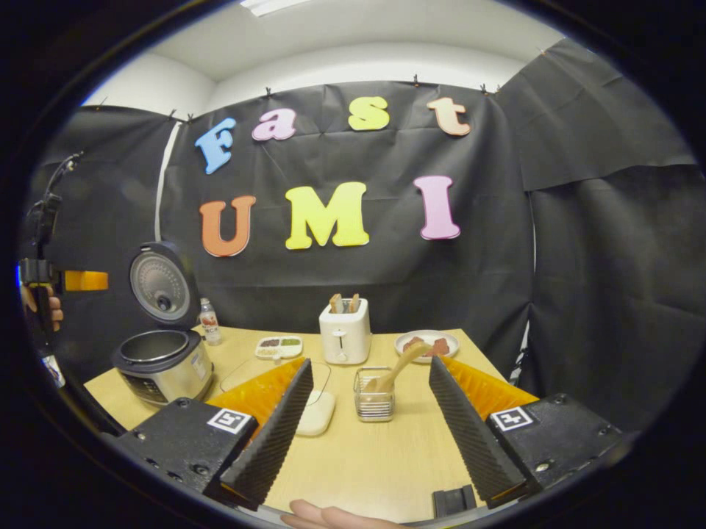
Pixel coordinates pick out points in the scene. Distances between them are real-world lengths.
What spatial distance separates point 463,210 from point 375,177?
1.367ft

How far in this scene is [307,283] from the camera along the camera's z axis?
0.991 meters

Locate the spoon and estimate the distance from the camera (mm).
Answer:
(406,358), 361 mm

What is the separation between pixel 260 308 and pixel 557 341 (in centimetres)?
133.1

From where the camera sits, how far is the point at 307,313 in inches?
39.27

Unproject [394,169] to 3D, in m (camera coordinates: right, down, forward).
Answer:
(0.179, -0.482, 0.963)

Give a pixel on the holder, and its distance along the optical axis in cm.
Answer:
(373, 405), 37.7 cm

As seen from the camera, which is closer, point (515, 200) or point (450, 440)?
point (450, 440)

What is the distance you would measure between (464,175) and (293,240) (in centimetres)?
82.2

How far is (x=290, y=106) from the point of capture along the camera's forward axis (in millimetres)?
963

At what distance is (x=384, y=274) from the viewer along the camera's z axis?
3.153 ft

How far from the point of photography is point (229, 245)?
99.7cm

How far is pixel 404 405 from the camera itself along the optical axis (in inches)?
16.63

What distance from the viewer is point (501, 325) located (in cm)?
91.0

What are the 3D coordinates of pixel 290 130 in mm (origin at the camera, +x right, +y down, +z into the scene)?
(-323, -759, 971)

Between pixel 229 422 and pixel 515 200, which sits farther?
pixel 515 200

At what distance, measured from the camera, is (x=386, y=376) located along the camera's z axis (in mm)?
399

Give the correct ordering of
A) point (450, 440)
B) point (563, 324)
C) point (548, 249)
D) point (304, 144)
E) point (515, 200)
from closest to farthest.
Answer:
point (450, 440), point (563, 324), point (548, 249), point (515, 200), point (304, 144)

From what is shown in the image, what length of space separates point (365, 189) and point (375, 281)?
0.446m
